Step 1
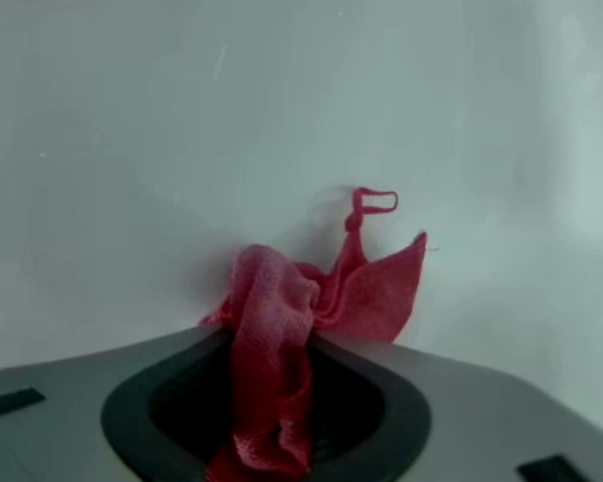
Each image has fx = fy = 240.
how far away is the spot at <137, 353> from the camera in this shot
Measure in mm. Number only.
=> 66
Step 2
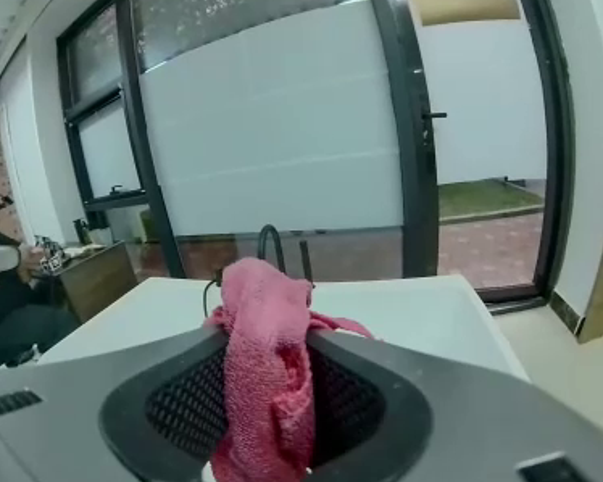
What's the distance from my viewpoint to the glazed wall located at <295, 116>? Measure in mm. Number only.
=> 1076
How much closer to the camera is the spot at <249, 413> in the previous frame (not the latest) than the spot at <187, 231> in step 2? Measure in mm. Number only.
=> 1380
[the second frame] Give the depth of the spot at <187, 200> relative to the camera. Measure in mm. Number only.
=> 1380
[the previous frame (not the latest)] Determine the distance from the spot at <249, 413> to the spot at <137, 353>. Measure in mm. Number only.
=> 54
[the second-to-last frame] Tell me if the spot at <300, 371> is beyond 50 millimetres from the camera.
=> Yes.
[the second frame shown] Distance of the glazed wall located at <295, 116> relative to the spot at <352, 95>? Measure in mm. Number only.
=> 287
